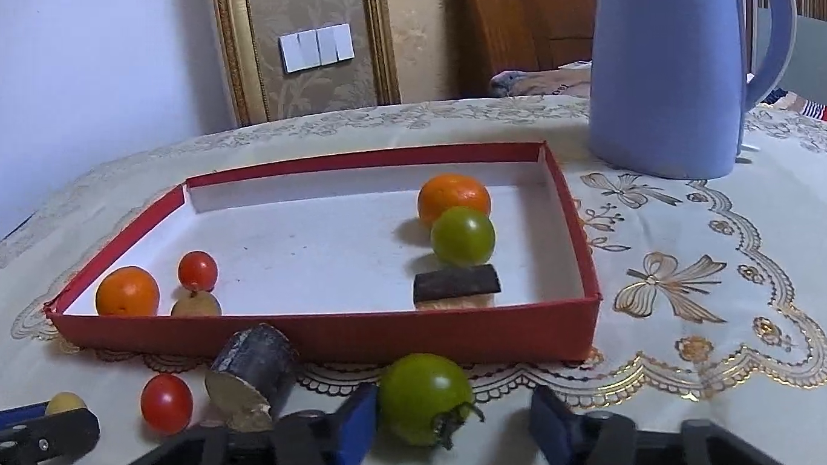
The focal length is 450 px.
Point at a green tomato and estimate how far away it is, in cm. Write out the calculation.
Location: (426, 407)
Edges: (391, 364), (455, 431)
Span in pixels = √((455 − 391)² + (431 − 364)²) = 93 px
True span ≈ 3.2 cm
Depth = focal length × true span / span in pixels = 450 × 3.2 / 93 = 15.5 cm
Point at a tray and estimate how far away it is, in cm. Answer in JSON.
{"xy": [407, 334], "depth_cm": 17.7}
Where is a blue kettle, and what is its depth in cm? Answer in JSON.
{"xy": [680, 45], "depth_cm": 29.2}
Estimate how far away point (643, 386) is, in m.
0.171
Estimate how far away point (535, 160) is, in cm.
32.2
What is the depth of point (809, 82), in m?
2.241
